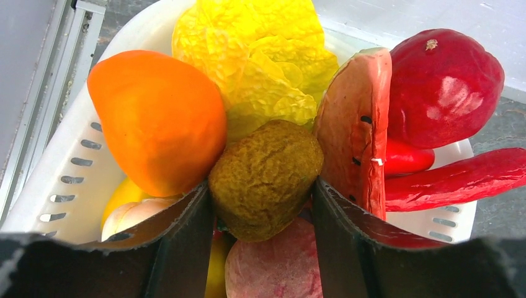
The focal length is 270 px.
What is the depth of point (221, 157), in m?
0.133
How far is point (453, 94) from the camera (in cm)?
14.3
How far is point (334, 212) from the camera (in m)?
0.095
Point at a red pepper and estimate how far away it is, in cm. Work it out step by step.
Location: (470, 180)
Opposite edges: (451, 163), (462, 203)
Size in pixels = √((462 - 451)² + (203 - 163)²) = 41 px
Physical size ≈ 2.9 cm
Depth = focal length · physical size / size in pixels = 270 · 2.9 / 41 = 19.1 cm
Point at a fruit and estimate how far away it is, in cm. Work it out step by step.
Location: (267, 167)
Opposite edges: (217, 214), (319, 146)
Size in pixels = √((319 - 217)² + (214 - 146)²) = 123 px
Physical size ≈ 5.9 cm
Depth = focal length · physical size / size in pixels = 270 · 5.9 / 123 = 13.0 cm
